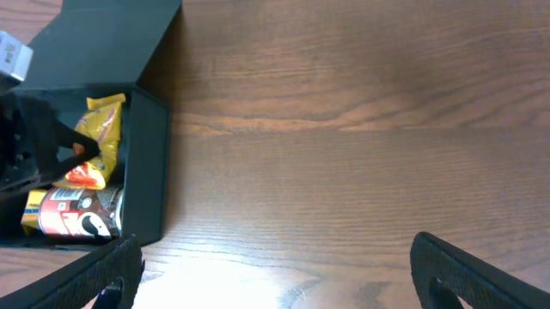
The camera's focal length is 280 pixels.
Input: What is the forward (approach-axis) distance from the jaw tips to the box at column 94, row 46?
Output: I'd say 0.312 metres.
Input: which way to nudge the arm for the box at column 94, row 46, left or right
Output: The answer is left.
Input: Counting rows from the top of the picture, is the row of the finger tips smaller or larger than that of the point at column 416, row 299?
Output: The row number is smaller for the finger tips.
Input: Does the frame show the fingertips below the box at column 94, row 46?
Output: Yes.
